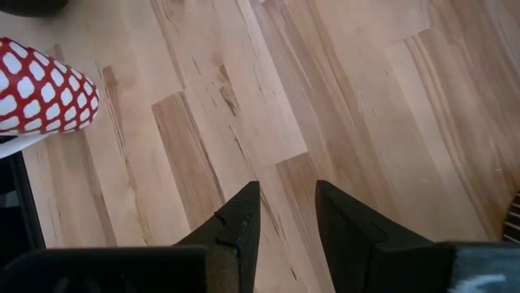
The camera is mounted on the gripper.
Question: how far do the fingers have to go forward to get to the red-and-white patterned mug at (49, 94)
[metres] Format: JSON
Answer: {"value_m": 0.132}

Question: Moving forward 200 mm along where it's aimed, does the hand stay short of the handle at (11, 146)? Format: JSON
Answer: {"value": false}

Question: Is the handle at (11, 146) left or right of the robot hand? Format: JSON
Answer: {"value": "left"}

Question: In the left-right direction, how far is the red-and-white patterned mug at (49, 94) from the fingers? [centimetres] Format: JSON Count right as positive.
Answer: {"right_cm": -19.9}

